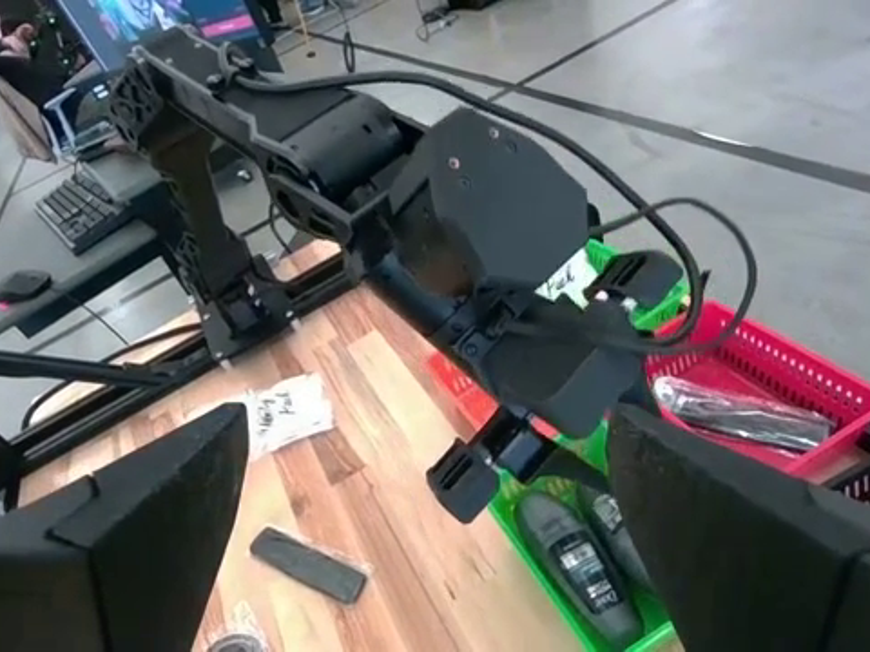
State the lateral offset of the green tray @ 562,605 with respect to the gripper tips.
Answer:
11.7 centimeters to the right
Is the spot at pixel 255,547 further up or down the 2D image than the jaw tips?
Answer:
Down
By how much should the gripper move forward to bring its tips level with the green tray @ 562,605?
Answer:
20.6 centimeters
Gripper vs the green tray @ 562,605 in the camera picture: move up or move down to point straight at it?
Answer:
Down
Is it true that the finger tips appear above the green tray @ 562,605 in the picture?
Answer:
Yes
